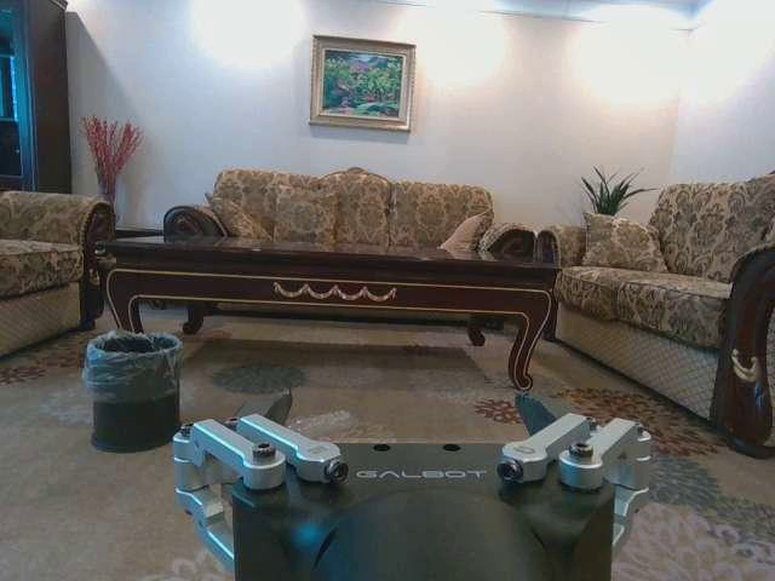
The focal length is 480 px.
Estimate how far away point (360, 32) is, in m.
3.600
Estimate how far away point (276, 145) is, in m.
3.684
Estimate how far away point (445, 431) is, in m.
1.470
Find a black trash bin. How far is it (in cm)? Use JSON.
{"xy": [130, 369], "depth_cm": 119.9}
